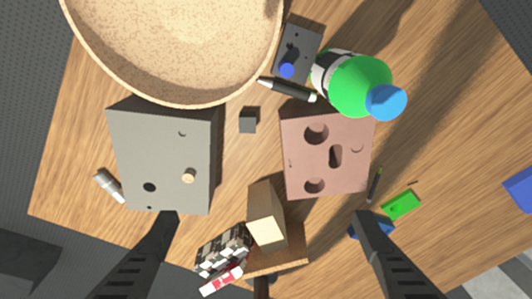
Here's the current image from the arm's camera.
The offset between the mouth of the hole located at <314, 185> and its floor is 2.3 centimeters.
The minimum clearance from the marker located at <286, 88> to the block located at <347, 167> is 0.6 centimeters.
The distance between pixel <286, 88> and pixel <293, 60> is 4.3 centimeters.
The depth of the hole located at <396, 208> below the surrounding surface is 1.0 centimeters.
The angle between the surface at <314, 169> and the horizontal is 0 degrees.
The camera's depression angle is 61 degrees.
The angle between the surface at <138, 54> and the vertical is 51 degrees.
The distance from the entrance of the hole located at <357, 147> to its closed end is 0.4 centimeters.
